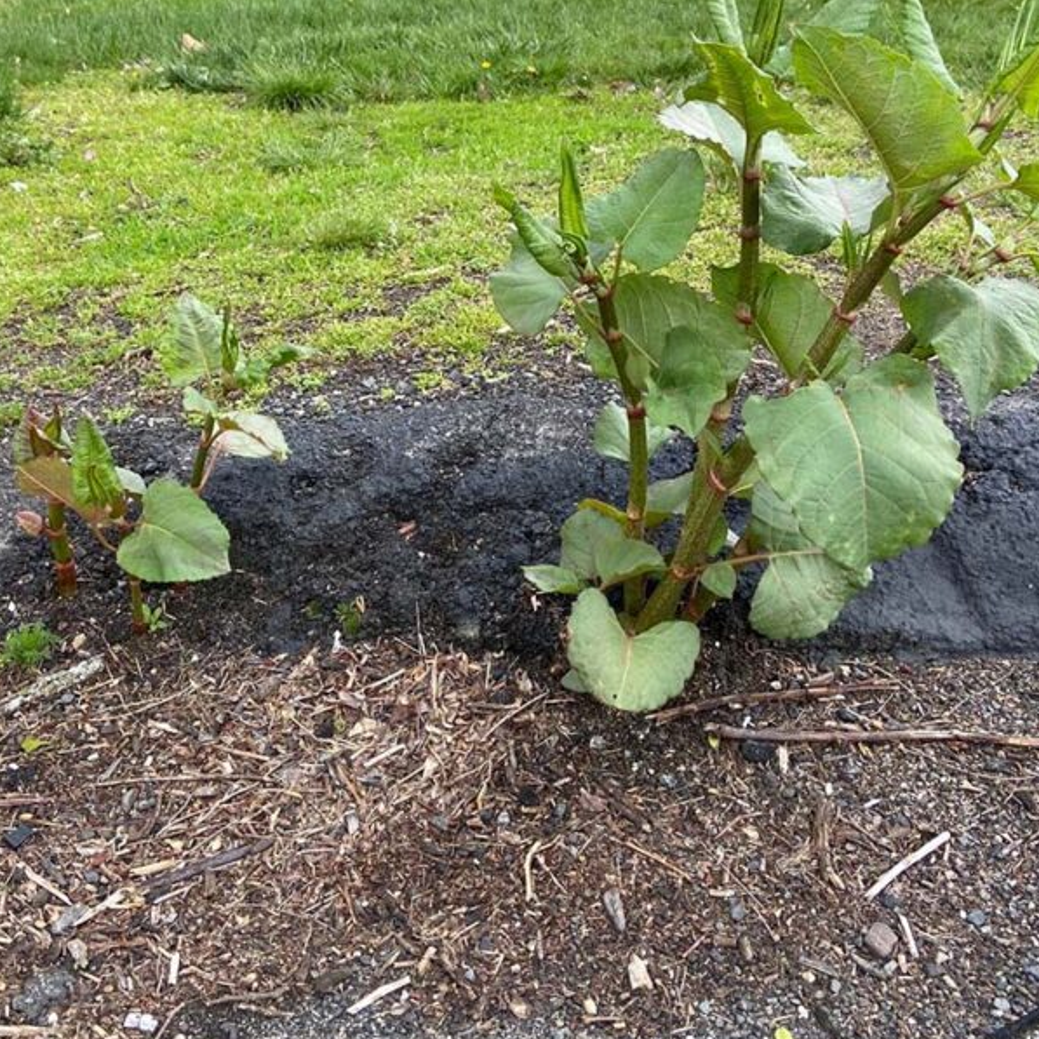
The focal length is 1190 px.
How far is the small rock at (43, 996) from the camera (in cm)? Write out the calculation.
Endpoints: (19, 1020), (69, 971)
Actual span: about 8.2 cm
Span in pixels = sqrt((69 - 19)^2 + (1020 - 971)^2) = 70 px
Depth = focal length * actual span / span in pixels = 1190 * 8.2 / 70 = 139.4 cm
